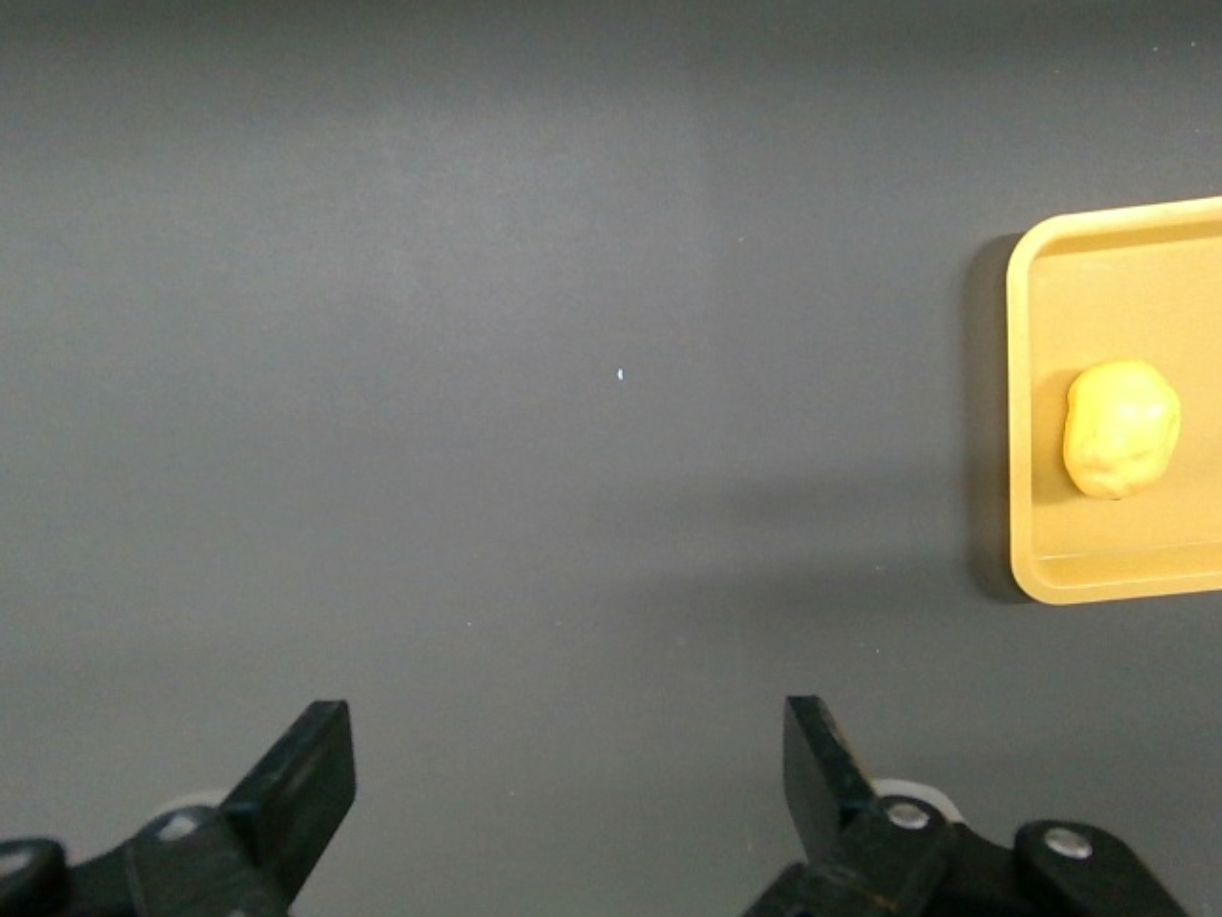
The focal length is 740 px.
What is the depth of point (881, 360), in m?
0.517
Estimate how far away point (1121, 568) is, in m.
0.527
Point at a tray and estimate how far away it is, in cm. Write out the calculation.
Location: (1110, 285)
Edges: (1115, 211), (1115, 597)
Apparent span = 597 - 211 = 386 px
True span ≈ 26.3 cm
Depth = focal length · true span / apparent span = 740 · 26.3 / 386 = 50.4 cm
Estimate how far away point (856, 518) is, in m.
0.538
